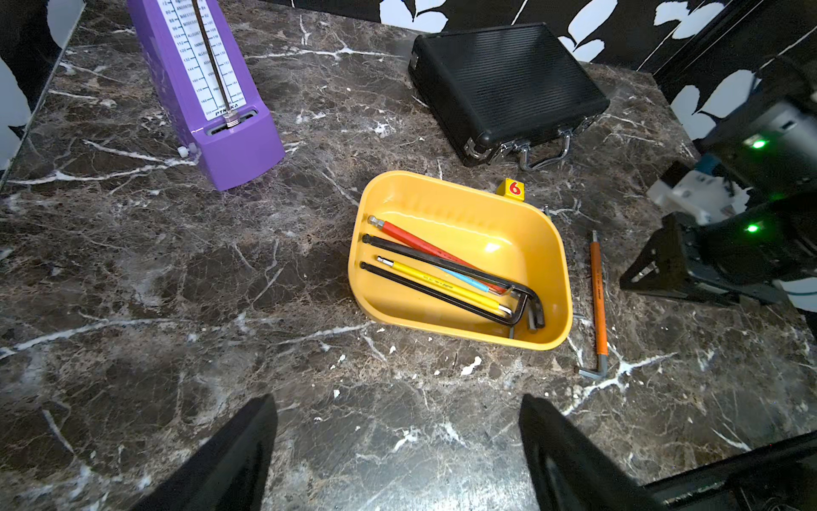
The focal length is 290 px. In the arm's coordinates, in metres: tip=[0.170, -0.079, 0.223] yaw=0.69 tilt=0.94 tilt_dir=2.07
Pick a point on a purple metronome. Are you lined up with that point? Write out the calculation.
Purple metronome: at (208, 96)
Where the gripper would land, going straight down: (351, 400)
Gap right in the image ≈ -0.157 m
Gap up in the image ≈ 0.242 m
Image right, in the arm's axes = (cos(yaw), sin(yaw)) = (cos(0.69), sin(0.69)) = (0.771, 0.637)
Image up, in the arm's axes = (-sin(yaw), cos(yaw)) = (-0.637, 0.771)
Move = gap right * image right + gap up * image up = -0.157 * (0.771, 0.637) + 0.242 * (-0.637, 0.771) = (-0.275, 0.087) m
Target = tip + move = (0.170, -0.079) + (-0.275, 0.087) = (-0.105, 0.008) m
Distance to move = sqrt((-0.275)^2 + 0.087^2) = 0.288 m
Lined up (within 0.02 m)? 0.288 >= 0.02, so no
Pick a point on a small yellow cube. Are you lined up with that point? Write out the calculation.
Small yellow cube: at (512, 188)
Where the gripper would land, going straight down: (351, 400)
Gap right in the image ≈ 0.201 m
Gap up in the image ≈ 0.244 m
Image right, in the arm's axes = (cos(yaw), sin(yaw)) = (cos(0.69), sin(0.69)) = (0.771, 0.637)
Image up, in the arm's axes = (-sin(yaw), cos(yaw)) = (-0.637, 0.771)
Move = gap right * image right + gap up * image up = 0.201 * (0.771, 0.637) + 0.244 * (-0.637, 0.771) = (0.000, 0.316) m
Target = tip + move = (0.170, -0.079) + (0.000, 0.316) = (0.170, 0.237) m
Distance to move = sqrt(0.000^2 + 0.316^2) = 0.316 m
Lined up (within 0.02 m)? 0.316 >= 0.02, so no
